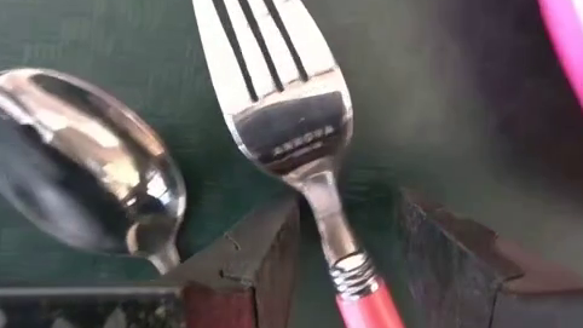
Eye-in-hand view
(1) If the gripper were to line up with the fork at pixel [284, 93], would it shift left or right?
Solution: left
